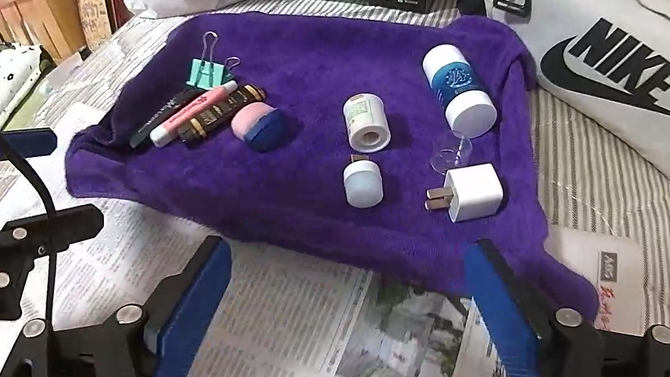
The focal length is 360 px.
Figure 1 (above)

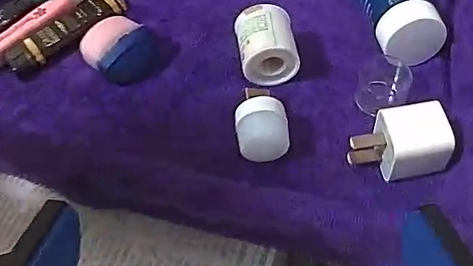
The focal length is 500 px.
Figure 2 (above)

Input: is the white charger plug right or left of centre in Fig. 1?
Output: Right.
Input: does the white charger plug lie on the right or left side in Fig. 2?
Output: Right.
